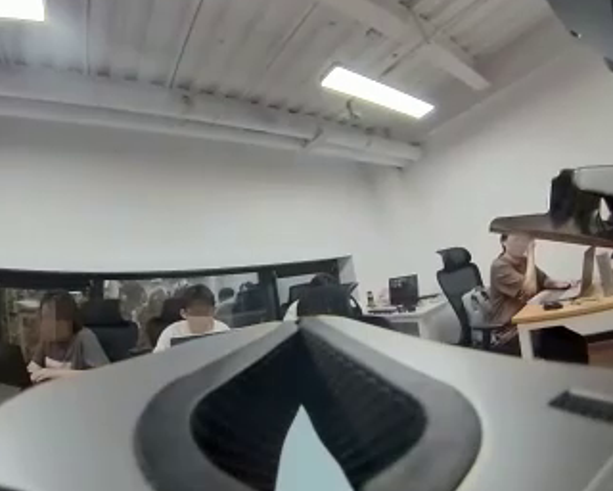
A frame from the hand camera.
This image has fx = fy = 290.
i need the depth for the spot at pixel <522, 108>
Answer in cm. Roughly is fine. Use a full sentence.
The spot at pixel <522, 108> lies at roughly 227 centimetres from the camera.
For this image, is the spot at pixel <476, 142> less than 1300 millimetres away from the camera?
Nope
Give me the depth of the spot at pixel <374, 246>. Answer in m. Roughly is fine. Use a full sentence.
The spot at pixel <374, 246> lies at roughly 3.47 metres from the camera.
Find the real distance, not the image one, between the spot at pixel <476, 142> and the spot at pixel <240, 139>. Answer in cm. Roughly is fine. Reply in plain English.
Straight-line distance, the spot at pixel <476, 142> to the spot at pixel <240, 139>: 238 centimetres.
